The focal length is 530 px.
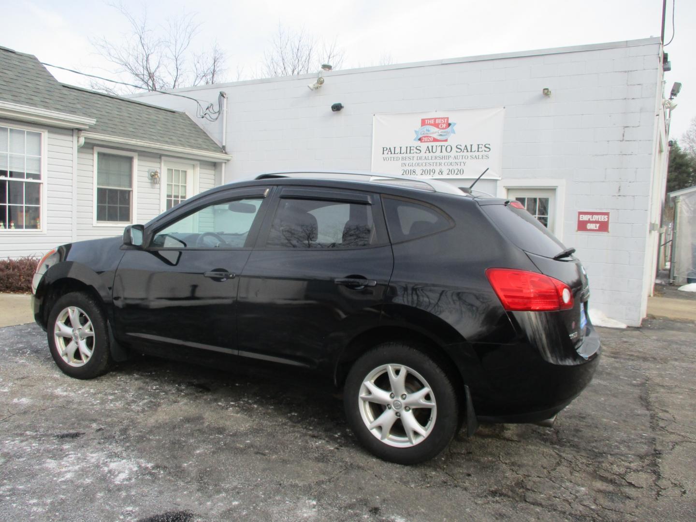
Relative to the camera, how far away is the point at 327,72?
35.9 feet

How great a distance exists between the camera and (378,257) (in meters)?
3.24

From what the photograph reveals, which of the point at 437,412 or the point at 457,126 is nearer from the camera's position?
the point at 437,412

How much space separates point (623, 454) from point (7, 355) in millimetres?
5405

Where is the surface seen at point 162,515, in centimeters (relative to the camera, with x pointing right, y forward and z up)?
(-90, 257, -123)

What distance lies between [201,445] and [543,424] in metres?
2.08

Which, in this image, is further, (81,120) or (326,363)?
(81,120)

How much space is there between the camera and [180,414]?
12.5 ft

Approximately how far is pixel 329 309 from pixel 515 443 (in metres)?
1.59

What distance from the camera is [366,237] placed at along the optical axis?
3.35 meters

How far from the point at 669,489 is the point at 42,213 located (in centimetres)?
1013

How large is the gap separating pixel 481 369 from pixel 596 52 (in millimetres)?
7661

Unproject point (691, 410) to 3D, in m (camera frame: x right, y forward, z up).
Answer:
(2.85, 4.41, -1.24)

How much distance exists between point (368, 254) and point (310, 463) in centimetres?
130

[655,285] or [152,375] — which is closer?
[152,375]

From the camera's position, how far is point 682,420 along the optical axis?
4.17 m

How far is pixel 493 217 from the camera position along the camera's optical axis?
3125mm

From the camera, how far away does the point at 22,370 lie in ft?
15.5

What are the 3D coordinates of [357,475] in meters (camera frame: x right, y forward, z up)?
(0.05, 3.04, -1.23)

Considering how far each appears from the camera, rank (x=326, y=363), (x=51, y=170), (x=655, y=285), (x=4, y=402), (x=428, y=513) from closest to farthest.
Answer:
(x=428, y=513)
(x=326, y=363)
(x=4, y=402)
(x=51, y=170)
(x=655, y=285)

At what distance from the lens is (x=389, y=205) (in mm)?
3363

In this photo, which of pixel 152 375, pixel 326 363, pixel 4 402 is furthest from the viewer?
pixel 152 375

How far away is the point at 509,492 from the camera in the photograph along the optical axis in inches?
115
